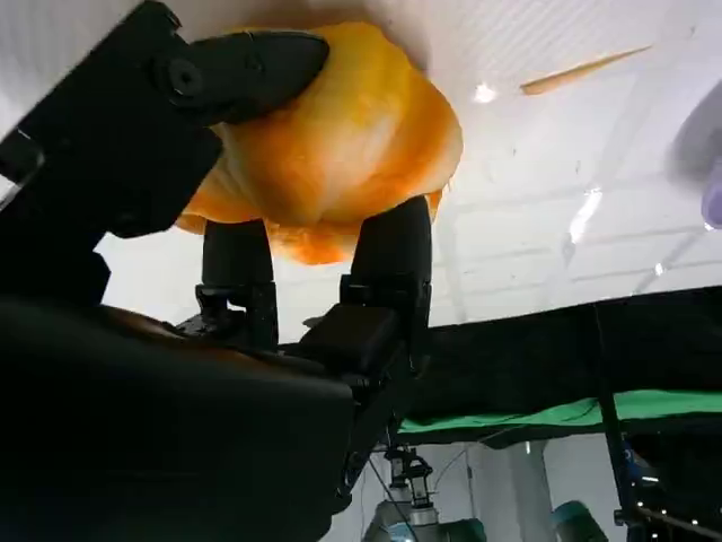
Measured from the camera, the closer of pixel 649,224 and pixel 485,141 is pixel 485,141.
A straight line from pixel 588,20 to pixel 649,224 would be 19.8 centimeters long.
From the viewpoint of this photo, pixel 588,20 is 13.8 centimeters away.
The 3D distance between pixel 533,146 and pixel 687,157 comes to 8.4 centimeters.
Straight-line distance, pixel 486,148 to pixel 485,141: 0.6 centimeters.
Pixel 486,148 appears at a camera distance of 19.9 centimeters.
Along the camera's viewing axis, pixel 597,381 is 74.7 centimeters out.
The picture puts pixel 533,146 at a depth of 19.9 centimeters.
